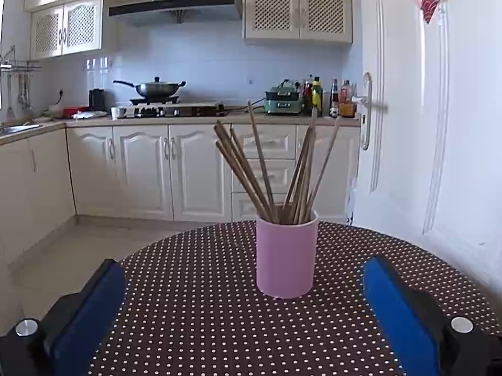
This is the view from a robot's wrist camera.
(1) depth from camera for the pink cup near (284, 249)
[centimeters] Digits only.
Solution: 38.9
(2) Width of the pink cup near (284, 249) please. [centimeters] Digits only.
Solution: 7.6
